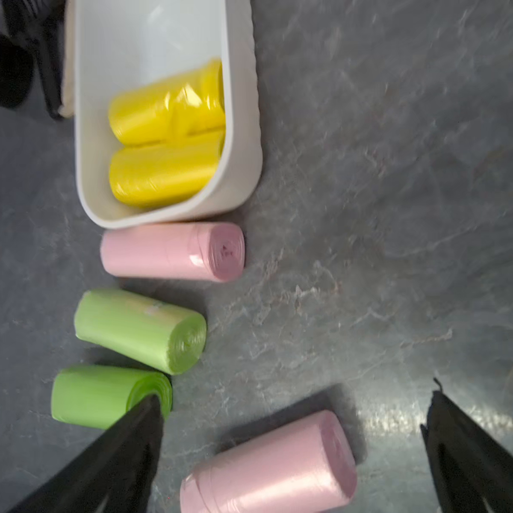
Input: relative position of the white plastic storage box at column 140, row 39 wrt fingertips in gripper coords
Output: Measured from the fingertips in the gripper frame, the white plastic storage box lies 0.167m left, 0.140m up and 0.311m forward.
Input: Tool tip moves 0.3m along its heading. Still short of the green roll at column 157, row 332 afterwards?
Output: no
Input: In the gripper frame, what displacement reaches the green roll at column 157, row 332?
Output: Measured from the fingertips in the end effector's frame, the green roll at column 157, row 332 lies 0.110m left, 0.071m down and 0.117m forward.
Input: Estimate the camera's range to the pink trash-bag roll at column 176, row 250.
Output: In camera coordinates, the pink trash-bag roll at column 176, row 250 has a depth of 0.224m.
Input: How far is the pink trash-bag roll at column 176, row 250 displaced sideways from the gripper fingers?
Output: The lateral move that lines the hand up with the pink trash-bag roll at column 176, row 250 is 0.090m left.
